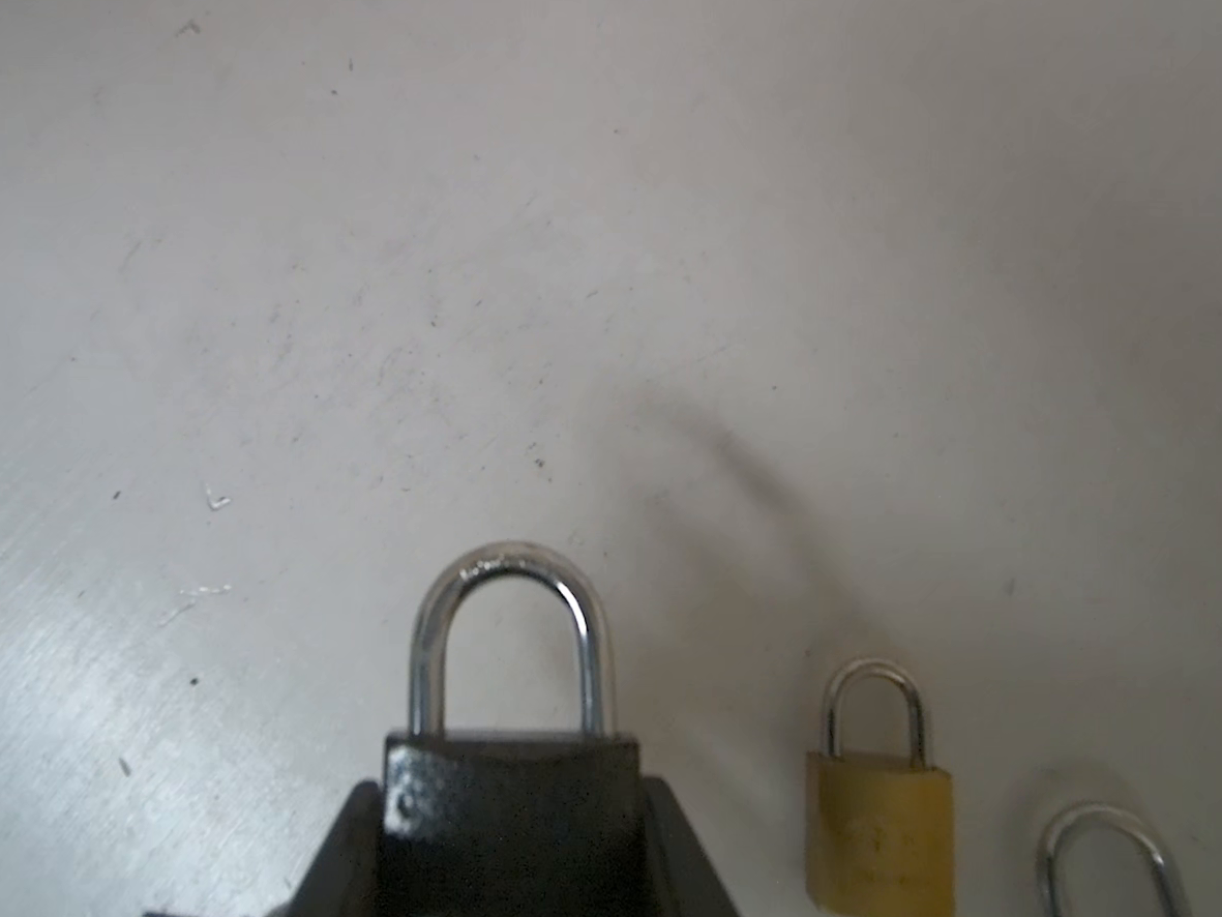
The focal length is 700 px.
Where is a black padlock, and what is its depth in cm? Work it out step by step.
Pixel: (511, 851)
Endpoints: (382, 783), (642, 792)
Size in the image = sqrt((642 - 382)^2 + (792 - 783)^2) = 260 px
True size: about 3.1 cm
Depth = focal length * true size / size in the image = 700 * 3.1 / 260 = 8.3 cm
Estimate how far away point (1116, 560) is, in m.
0.140
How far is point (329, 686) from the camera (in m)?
0.145
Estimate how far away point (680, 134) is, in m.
0.159
